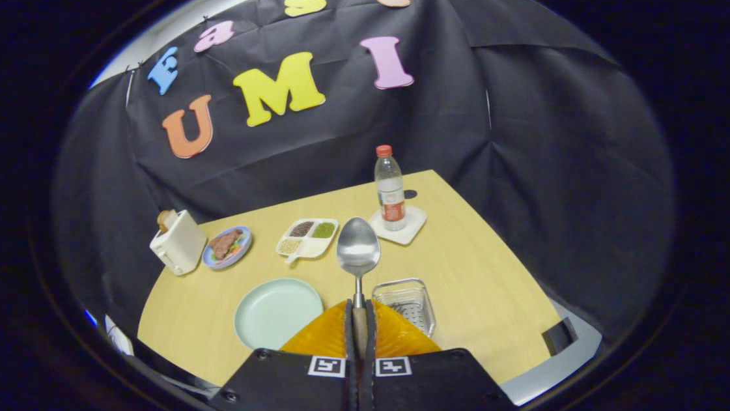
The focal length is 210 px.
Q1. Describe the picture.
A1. A gripper holds a metal spoon over a wooden table with a plate, a divided dish, a bottle, a wire basket and a toaster, in front of a black cloth with colourful letters.

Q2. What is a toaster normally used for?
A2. Toasting bread

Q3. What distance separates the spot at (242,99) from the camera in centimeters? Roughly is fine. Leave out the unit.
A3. 68

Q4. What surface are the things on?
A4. A light wooden table

